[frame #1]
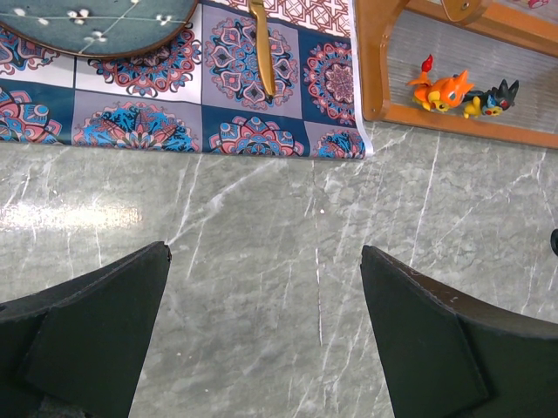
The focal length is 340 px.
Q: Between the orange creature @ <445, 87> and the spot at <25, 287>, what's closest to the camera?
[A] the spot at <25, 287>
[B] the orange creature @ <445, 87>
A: [A]
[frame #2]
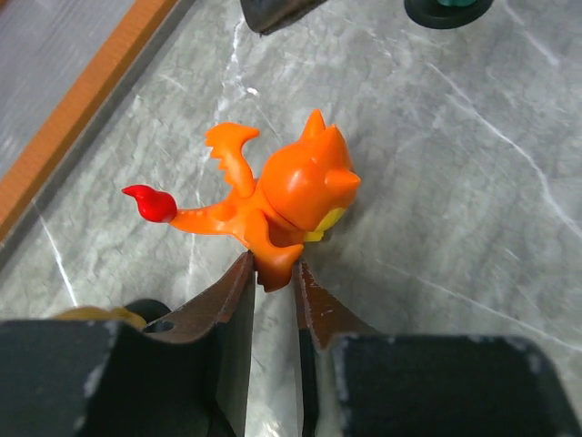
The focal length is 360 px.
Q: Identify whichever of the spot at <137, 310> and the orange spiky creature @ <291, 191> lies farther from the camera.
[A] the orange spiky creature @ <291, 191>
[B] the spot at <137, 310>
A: [B]
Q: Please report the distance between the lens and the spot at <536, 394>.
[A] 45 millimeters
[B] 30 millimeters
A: [B]
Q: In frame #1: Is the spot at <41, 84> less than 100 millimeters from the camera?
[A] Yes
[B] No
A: [B]
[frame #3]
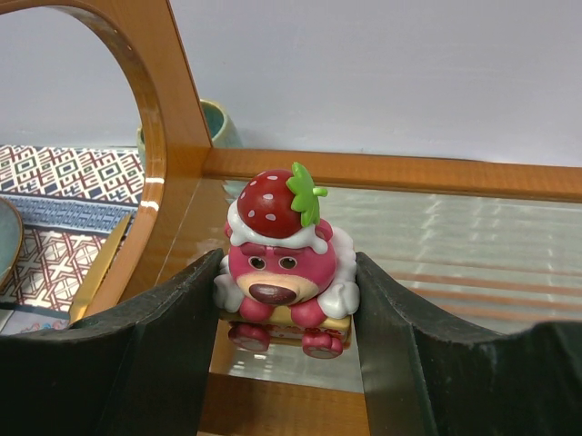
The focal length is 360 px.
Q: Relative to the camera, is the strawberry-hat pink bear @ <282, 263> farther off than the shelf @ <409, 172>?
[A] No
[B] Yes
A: [A]
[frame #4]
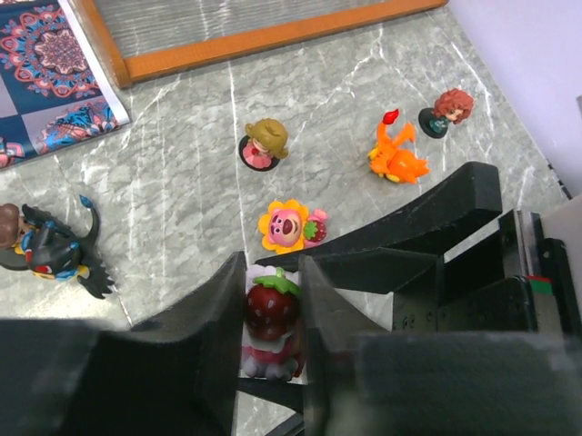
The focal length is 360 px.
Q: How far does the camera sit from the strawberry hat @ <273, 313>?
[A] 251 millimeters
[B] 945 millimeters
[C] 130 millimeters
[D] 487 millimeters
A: [C]
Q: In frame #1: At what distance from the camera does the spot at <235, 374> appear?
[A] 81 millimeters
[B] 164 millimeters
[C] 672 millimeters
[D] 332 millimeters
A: [D]
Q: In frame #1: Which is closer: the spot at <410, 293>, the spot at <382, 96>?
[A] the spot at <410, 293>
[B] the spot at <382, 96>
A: [A]
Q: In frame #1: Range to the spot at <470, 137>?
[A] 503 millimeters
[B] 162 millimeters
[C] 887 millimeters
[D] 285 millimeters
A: [A]
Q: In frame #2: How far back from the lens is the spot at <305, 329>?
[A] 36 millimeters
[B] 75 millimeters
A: [B]
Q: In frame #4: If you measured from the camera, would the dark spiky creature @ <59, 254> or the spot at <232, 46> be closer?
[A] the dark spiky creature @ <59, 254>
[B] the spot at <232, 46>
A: [A]
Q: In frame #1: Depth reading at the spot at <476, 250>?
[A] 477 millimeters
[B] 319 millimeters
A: [A]
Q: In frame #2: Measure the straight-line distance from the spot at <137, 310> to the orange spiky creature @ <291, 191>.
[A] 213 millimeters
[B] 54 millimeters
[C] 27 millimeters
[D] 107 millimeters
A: [D]
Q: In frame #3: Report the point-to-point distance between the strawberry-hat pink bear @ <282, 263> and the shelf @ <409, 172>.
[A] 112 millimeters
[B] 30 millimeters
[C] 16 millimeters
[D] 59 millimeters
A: [A]
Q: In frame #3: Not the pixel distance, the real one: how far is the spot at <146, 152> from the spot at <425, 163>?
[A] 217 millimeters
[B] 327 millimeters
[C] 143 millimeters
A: [C]
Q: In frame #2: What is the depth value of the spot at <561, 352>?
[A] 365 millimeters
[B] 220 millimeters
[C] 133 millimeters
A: [C]
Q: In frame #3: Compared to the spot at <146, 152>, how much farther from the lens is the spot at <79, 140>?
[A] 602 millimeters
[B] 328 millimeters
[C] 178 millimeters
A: [B]
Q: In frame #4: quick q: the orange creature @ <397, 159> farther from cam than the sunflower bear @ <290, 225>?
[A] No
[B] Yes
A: [B]
